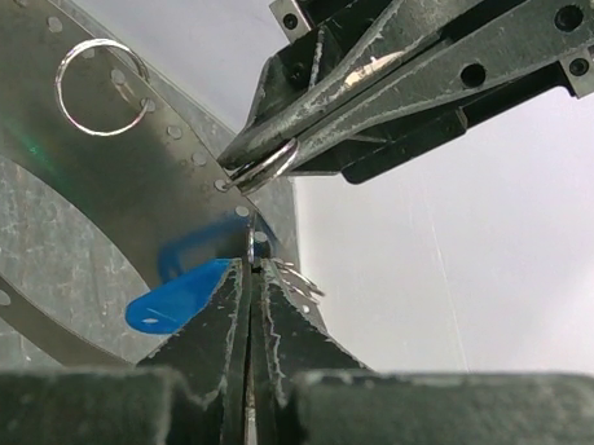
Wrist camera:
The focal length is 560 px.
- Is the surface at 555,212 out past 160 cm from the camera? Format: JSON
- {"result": false}
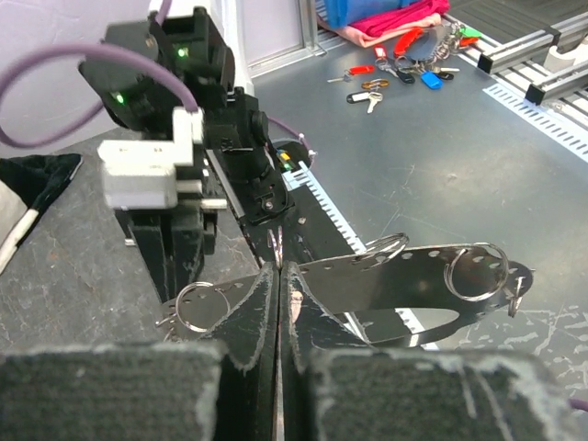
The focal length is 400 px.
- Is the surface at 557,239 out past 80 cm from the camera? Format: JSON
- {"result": false}
